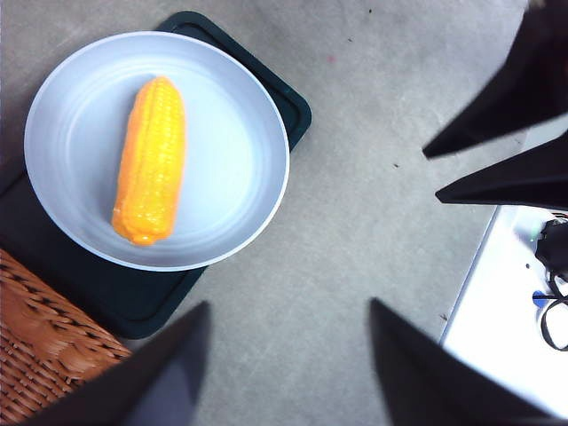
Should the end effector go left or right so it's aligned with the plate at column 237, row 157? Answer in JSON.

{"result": "left"}

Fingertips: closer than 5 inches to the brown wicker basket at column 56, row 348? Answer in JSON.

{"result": false}

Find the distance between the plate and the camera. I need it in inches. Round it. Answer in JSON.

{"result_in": 15}

